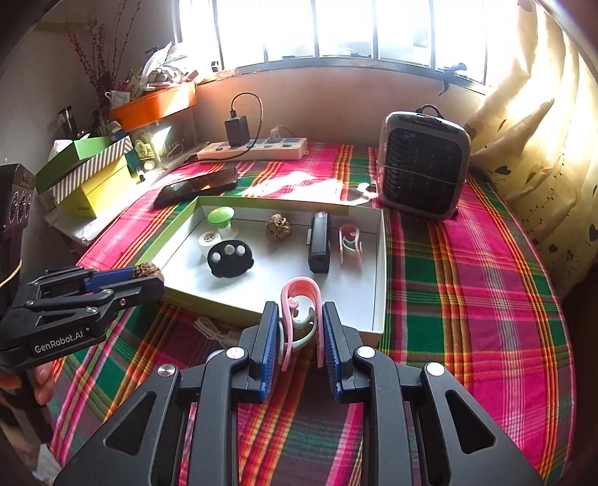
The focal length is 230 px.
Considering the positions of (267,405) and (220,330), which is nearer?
(267,405)

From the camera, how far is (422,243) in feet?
0.801

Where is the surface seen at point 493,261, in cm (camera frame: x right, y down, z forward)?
(24.6, 1.3, 21.2)

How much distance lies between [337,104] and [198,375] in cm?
57.5

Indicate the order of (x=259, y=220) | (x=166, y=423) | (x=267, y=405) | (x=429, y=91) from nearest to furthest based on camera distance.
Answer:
(x=166, y=423)
(x=267, y=405)
(x=259, y=220)
(x=429, y=91)

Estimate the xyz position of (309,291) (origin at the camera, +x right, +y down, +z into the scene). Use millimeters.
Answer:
(7, 22, 123)

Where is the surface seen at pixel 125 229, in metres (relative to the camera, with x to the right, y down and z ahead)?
(-0.302, -0.038, 0.320)

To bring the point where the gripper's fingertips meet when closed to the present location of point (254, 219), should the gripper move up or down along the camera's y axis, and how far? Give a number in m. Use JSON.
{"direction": "up", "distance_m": 0.077}

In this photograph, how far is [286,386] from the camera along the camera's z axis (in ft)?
0.491

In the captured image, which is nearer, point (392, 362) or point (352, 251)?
point (392, 362)

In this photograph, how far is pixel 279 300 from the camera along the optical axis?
0.203 m

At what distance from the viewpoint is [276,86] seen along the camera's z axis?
47.6cm

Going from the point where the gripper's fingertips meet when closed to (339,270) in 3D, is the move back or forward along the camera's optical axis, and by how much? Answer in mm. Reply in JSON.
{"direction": "forward", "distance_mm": 94}

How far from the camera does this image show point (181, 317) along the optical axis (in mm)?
197

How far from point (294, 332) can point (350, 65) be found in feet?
1.828

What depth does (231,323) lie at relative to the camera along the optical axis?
184mm

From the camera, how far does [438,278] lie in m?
0.207

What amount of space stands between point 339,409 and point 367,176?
35.1cm

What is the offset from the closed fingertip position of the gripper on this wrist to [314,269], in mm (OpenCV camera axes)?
(15, -19, 90)

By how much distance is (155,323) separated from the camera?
192 millimetres

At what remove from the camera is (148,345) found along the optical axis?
0.568ft

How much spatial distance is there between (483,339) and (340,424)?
149 millimetres

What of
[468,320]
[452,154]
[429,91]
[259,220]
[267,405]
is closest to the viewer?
[267,405]

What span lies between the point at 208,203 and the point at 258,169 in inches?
6.14

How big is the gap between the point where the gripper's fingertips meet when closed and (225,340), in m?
0.079

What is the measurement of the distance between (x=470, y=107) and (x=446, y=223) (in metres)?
0.353

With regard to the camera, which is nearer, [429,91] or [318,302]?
[318,302]
